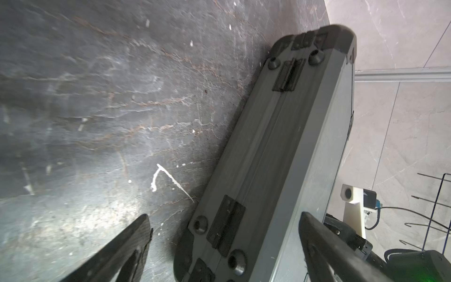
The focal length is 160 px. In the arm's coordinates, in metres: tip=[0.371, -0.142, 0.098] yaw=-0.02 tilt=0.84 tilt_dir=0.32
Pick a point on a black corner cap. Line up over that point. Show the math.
Black corner cap: at (184, 253)
Spot straight below the gripper: (161, 178)
Offset right in the image: about 0.008 m
Offset up in the image: about -0.075 m
Image right, in the arm's axes = (cos(yaw), sin(yaw)) = (cos(-0.02), sin(-0.02)) = (1.000, -0.020)
Image up, in the arm's axes = (-sin(yaw), cos(yaw)) = (0.020, 1.000)
Move = offset right * image right + offset up * image up = 0.008 * (1.000, -0.020) + (-0.075) * (0.020, 1.000) = (0.007, -0.075) m
Target = tip + move = (0.371, -0.142) + (0.007, -0.075) = (0.378, -0.217) m
Distance to move = sqrt(0.007^2 + (-0.075)^2) = 0.075 m
Lined up before moving (within 0.02 m)? 0.075 >= 0.02, so no
